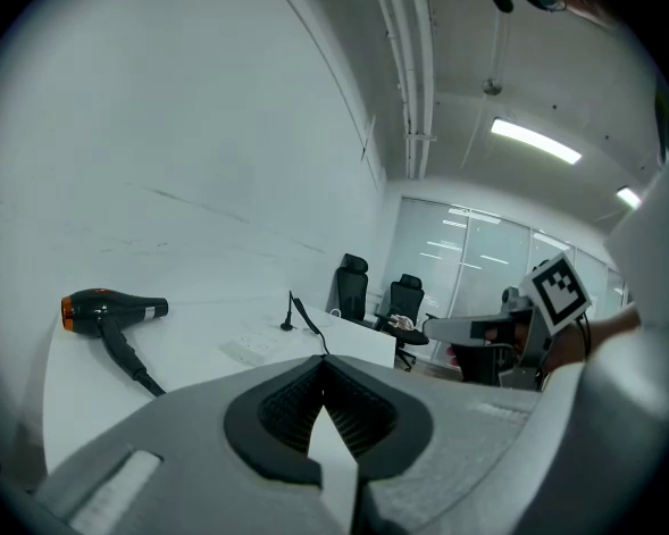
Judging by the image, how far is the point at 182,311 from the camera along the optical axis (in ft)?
1.214

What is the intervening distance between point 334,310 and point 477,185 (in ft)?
9.718

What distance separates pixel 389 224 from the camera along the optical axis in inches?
103.30

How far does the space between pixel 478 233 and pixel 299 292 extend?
9.055 feet

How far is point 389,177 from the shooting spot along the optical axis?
8.816 feet

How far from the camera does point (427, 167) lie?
8.181ft

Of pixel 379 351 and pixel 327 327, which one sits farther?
pixel 327 327

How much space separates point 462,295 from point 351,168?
7.547 feet

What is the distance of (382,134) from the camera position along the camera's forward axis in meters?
1.969

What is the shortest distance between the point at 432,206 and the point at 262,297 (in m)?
2.786

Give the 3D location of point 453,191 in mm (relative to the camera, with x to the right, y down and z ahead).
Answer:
(1918, -1224, 2335)

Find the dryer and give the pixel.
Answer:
(107, 309)

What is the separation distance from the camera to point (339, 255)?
147.6cm

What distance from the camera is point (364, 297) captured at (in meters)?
1.798

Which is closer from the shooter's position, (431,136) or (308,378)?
(308,378)

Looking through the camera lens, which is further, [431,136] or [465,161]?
[465,161]

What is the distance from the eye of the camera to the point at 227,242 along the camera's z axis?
1.733 feet

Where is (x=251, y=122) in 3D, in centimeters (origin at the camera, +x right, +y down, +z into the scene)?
(-28.6, -51.9, 46.1)
